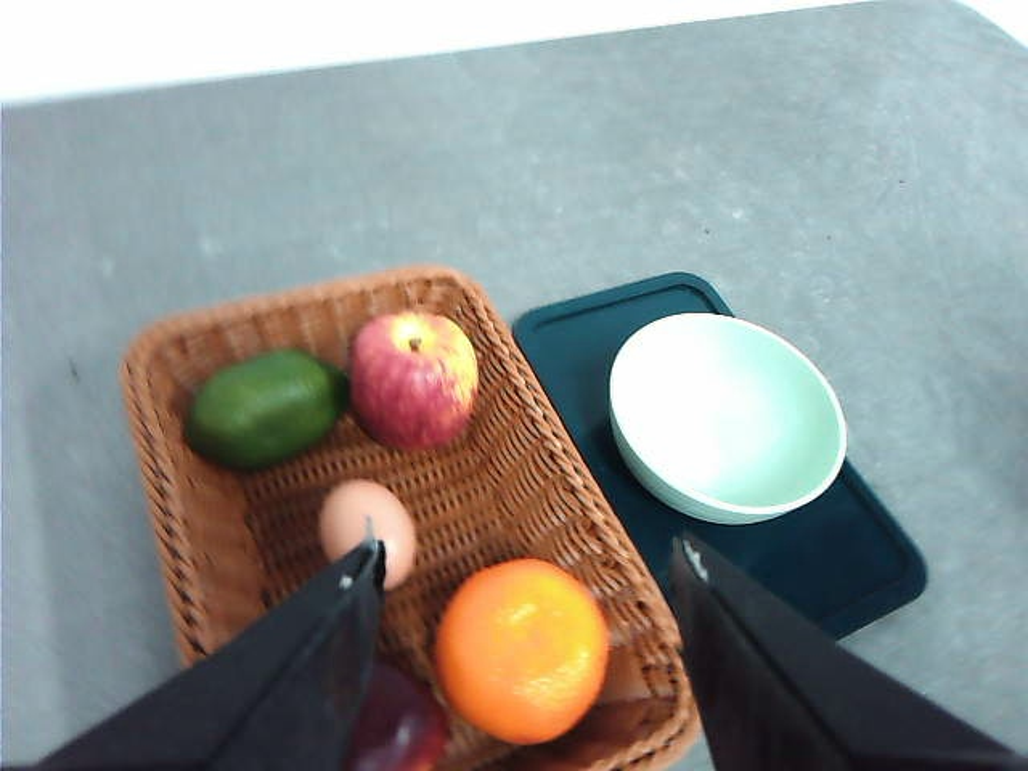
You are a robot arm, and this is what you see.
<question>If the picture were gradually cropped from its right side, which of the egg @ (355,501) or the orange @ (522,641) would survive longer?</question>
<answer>the egg</answer>
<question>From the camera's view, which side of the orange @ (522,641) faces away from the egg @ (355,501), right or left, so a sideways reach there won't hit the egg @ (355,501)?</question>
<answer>right</answer>
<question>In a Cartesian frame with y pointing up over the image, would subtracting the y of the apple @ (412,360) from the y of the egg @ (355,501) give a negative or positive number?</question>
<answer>negative</answer>
